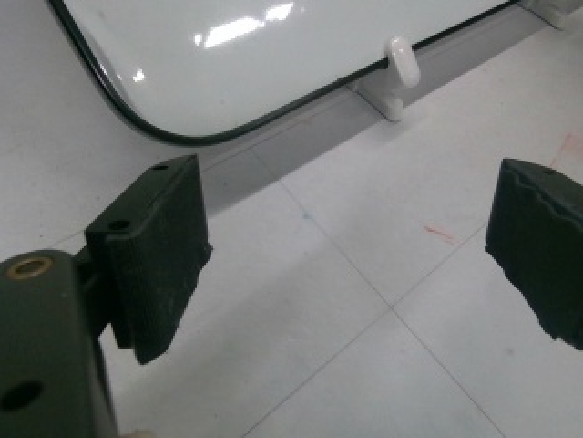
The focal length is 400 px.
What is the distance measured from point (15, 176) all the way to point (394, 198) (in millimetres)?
155

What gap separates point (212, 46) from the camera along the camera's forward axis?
140 mm

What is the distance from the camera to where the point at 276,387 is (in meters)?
0.131

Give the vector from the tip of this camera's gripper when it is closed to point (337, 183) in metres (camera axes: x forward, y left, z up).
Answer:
(0.069, -0.007, 0.011)

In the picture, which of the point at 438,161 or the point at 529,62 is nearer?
the point at 438,161

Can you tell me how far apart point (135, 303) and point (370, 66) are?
0.140 m

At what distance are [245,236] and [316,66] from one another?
0.074 metres

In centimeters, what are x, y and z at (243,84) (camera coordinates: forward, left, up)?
(14.6, 1.7, 4.9)

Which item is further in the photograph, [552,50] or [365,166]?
[552,50]

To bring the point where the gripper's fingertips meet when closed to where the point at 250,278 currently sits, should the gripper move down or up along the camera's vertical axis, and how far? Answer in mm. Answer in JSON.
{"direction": "down", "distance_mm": 27}

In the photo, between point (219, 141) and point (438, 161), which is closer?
point (219, 141)

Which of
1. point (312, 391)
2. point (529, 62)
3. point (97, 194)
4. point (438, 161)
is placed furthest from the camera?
point (529, 62)

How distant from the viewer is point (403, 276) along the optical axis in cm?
15.6

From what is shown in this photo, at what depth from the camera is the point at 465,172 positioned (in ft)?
0.613

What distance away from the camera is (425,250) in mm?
163

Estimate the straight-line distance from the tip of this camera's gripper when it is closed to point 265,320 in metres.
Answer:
0.058

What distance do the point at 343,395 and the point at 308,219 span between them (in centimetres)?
6.8

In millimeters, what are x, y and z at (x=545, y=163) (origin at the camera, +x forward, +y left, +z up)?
(195, -133, 29)

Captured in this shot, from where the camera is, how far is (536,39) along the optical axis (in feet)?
0.827

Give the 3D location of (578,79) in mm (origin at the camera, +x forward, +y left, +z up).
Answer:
(235, -182, 89)

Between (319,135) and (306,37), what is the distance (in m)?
0.047

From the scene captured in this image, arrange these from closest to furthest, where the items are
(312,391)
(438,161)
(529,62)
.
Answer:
(312,391)
(438,161)
(529,62)

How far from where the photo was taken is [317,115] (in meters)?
0.196

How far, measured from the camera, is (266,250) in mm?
156

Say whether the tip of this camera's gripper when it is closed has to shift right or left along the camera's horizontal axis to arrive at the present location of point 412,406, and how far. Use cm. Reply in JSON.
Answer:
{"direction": "right", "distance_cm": 2.7}

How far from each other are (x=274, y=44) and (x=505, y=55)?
6.75 inches

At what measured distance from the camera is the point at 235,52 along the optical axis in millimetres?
144
